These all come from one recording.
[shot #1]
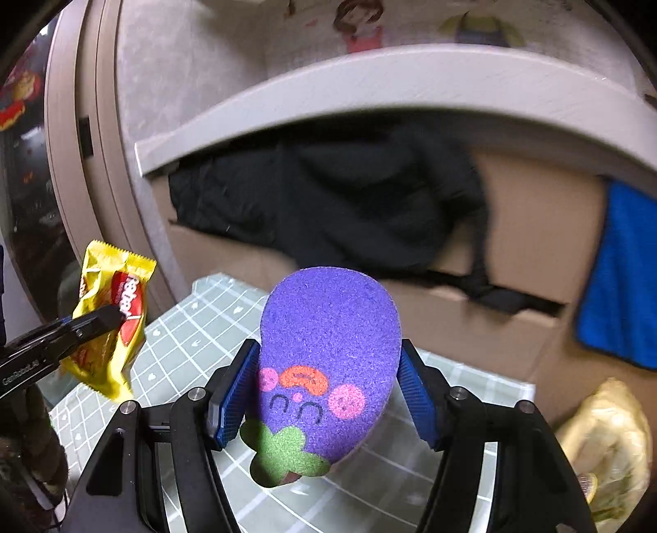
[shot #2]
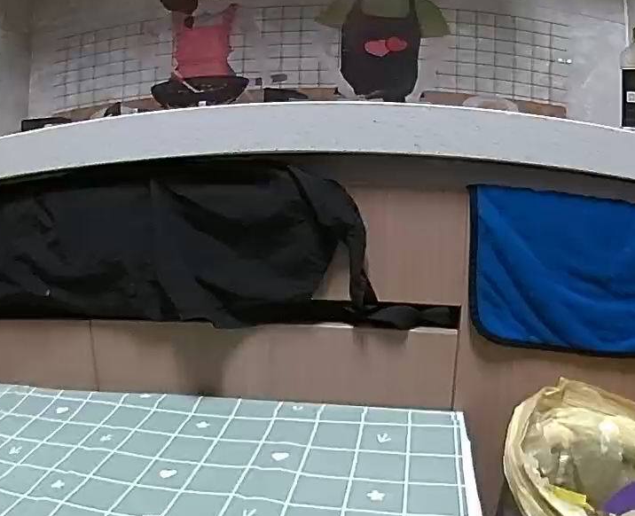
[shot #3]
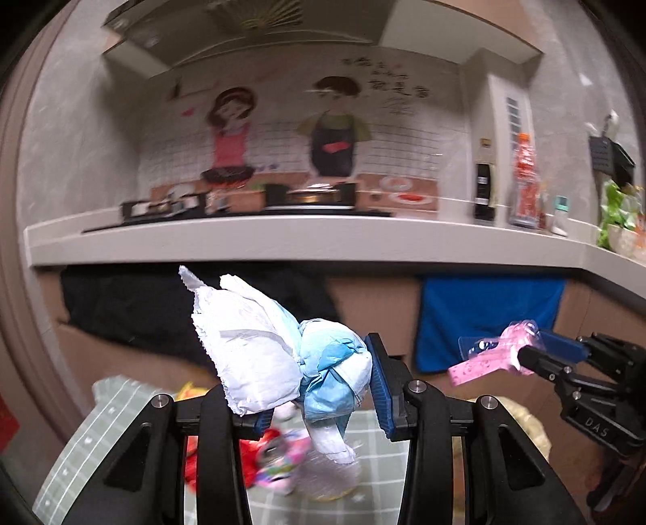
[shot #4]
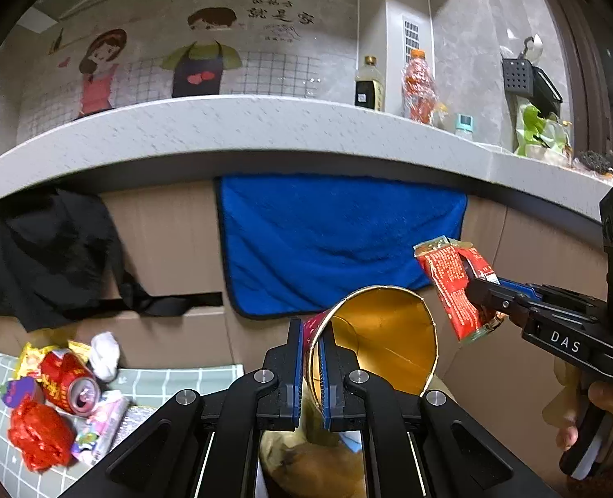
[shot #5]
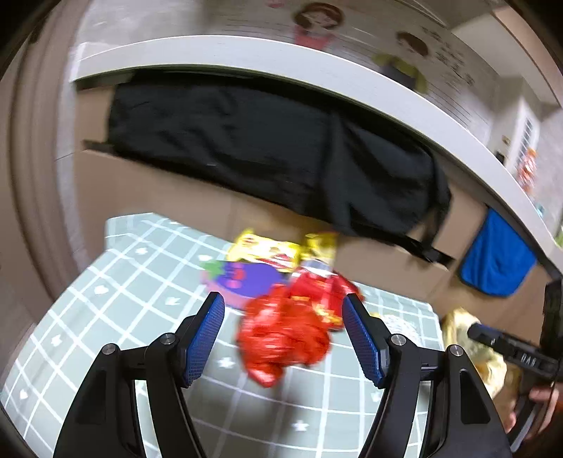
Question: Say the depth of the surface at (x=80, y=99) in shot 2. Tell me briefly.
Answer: 46.6 in.

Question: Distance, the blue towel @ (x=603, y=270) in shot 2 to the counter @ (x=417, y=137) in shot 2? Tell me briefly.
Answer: Close to 9.7 in.

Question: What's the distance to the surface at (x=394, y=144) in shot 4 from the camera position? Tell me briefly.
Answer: About 10.0 in from the camera.

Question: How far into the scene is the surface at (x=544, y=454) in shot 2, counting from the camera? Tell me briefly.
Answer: Maybe 19.5 in.

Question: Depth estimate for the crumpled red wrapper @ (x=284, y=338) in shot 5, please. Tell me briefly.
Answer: Depth: 7.5 in.

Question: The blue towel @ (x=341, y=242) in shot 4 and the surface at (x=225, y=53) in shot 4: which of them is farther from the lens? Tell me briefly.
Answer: That's the surface at (x=225, y=53) in shot 4.

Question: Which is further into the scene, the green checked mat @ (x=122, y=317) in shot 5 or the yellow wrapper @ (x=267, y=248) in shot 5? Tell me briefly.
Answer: The yellow wrapper is more distant.

